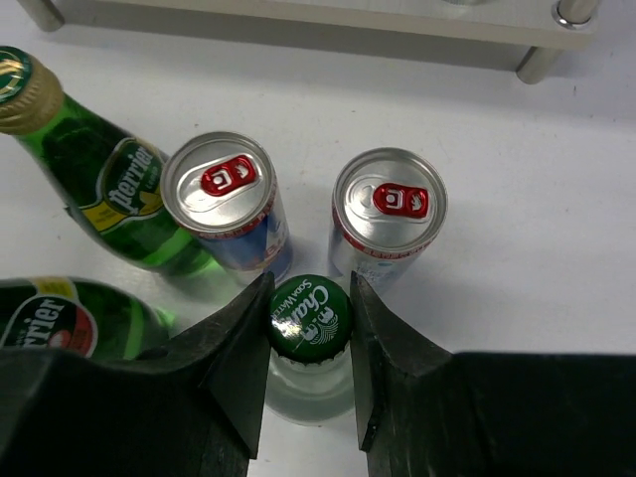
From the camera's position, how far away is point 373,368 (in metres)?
0.033

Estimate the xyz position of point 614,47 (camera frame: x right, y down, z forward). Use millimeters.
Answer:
(277, -182, 371)

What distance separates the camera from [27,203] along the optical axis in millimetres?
315

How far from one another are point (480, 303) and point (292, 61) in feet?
0.881

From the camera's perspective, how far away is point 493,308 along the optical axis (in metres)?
0.293

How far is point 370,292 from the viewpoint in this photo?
0.124m

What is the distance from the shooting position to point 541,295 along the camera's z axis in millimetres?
297

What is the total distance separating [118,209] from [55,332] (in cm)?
6.2

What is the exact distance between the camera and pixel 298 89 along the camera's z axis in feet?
1.153

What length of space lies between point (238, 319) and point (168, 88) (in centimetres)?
32.0

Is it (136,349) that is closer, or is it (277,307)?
(277,307)

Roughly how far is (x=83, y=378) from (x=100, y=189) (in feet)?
0.562

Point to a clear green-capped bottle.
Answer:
(309,316)

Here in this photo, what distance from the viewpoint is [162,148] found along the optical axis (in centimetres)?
33.2

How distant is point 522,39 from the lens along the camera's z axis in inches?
11.92

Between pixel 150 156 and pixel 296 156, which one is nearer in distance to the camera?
pixel 150 156

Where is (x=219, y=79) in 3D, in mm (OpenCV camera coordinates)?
(-98, -144, 354)

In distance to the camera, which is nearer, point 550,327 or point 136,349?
point 136,349
